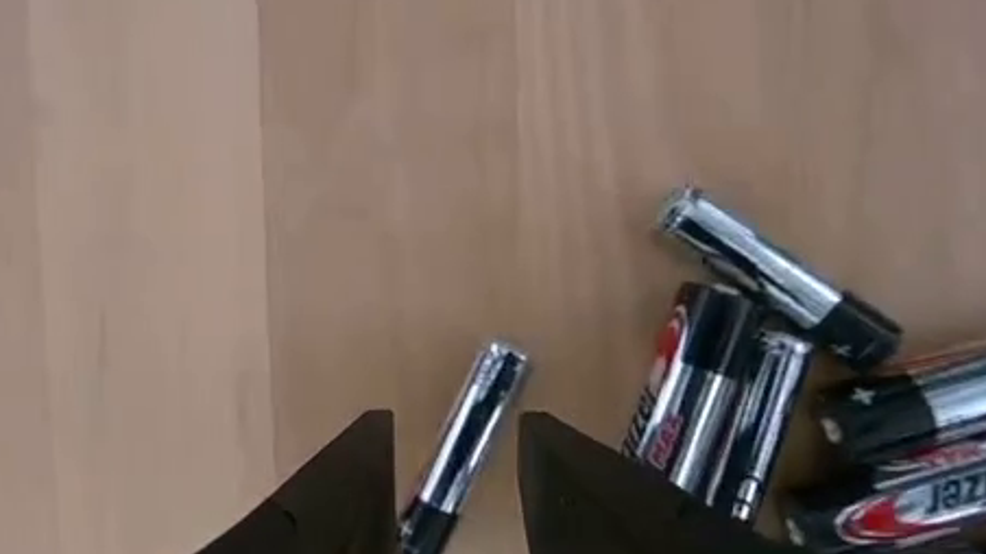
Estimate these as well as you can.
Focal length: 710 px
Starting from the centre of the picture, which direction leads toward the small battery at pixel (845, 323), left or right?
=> right
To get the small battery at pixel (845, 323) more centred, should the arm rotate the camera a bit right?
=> yes
